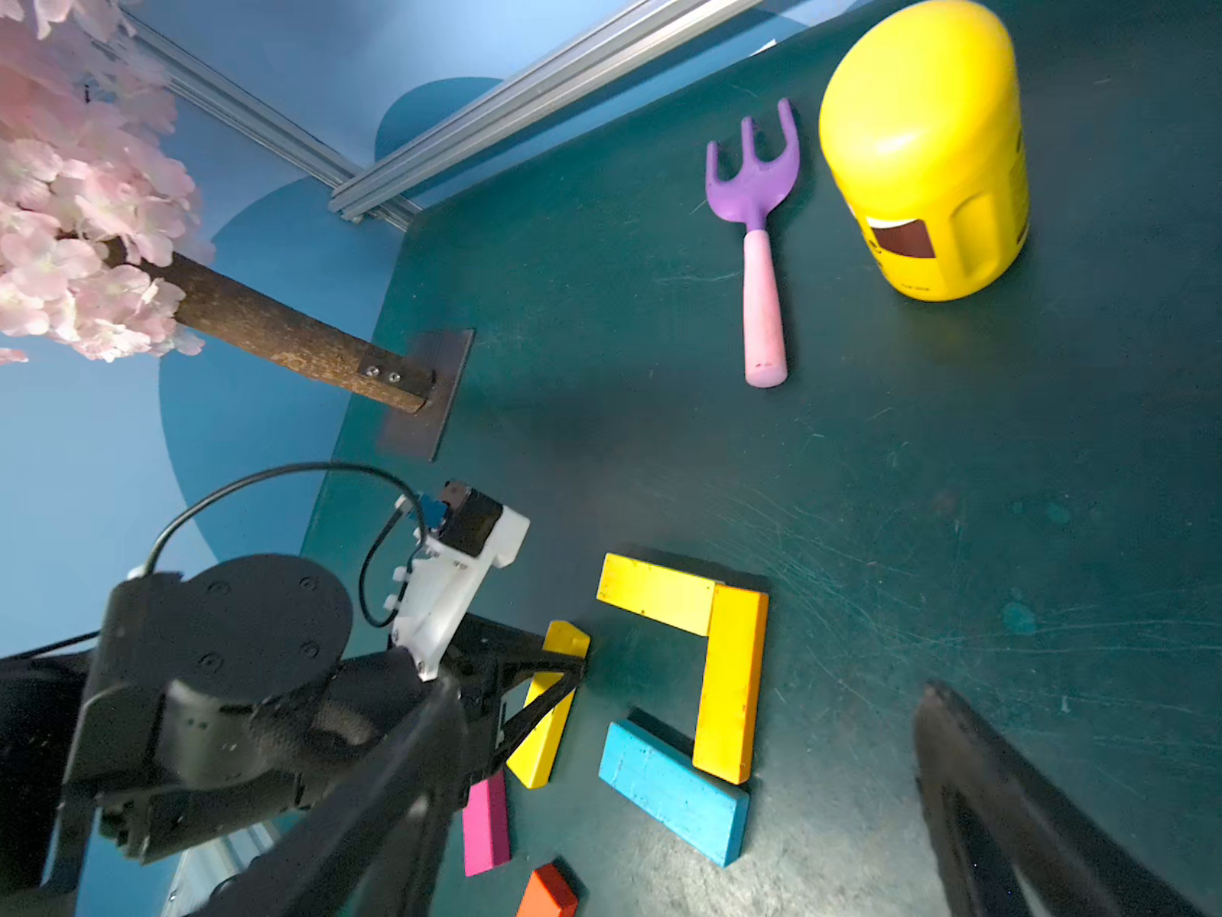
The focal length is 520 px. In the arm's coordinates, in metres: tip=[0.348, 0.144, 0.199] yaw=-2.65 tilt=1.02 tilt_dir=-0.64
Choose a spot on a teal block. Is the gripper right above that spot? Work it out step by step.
Teal block: at (695, 804)
Spot straight below the gripper: (911, 706)
Offset right in the image: about -0.111 m
Offset up in the image: about -0.046 m
Image right, in the arm's axes = (cos(yaw), sin(yaw)) = (cos(-2.65), sin(-2.65)) = (-0.882, -0.472)
Image up, in the arm's axes = (-sin(yaw), cos(yaw)) = (0.472, -0.882)
Move = offset right * image right + offset up * image up = -0.111 * (-0.882, -0.472) + (-0.046) * (0.472, -0.882) = (0.076, 0.093) m
Target = tip + move = (0.348, 0.144) + (0.076, 0.093) = (0.424, 0.237) m
Distance to move = sqrt(0.076^2 + 0.093^2) = 0.120 m
Lined up (within 0.02 m)? 0.120 >= 0.02, so no
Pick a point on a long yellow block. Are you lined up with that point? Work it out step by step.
Long yellow block: at (670, 597)
Spot straight below the gripper: (911, 706)
Offset right in the image: about -0.128 m
Offset up in the image: about 0.054 m
Image right, in the arm's axes = (cos(yaw), sin(yaw)) = (cos(-2.65), sin(-2.65)) = (-0.882, -0.472)
Image up, in the arm's axes = (-sin(yaw), cos(yaw)) = (0.472, -0.882)
Move = offset right * image right + offset up * image up = -0.128 * (-0.882, -0.472) + 0.054 * (0.472, -0.882) = (0.138, 0.013) m
Target = tip + move = (0.348, 0.144) + (0.138, 0.013) = (0.486, 0.157) m
Distance to move = sqrt(0.138^2 + 0.013^2) = 0.139 m
Lined up (within 0.02 m)? 0.139 >= 0.02, so no
